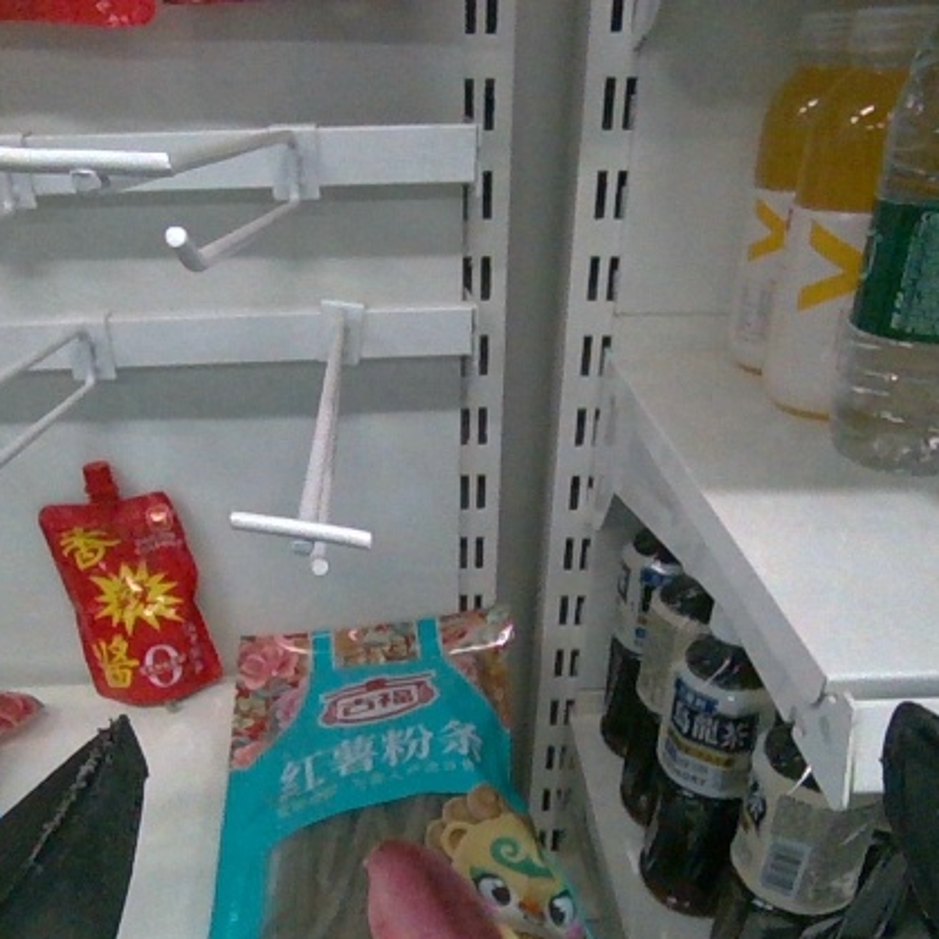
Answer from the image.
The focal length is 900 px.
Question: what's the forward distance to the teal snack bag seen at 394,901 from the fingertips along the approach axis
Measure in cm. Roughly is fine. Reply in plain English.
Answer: Along where the gripper points, the separation between its tips and the teal snack bag seen at 394,901 is 22 centimetres.

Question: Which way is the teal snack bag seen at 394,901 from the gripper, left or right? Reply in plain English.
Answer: To reach the teal snack bag seen at 394,901, the hand has to go left.

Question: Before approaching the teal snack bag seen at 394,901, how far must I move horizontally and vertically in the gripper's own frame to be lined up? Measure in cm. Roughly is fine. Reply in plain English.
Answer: To center the teal snack bag seen at 394,901 on the tool axis, the gripper moves 2 centimetres left and 30 centimetres down.

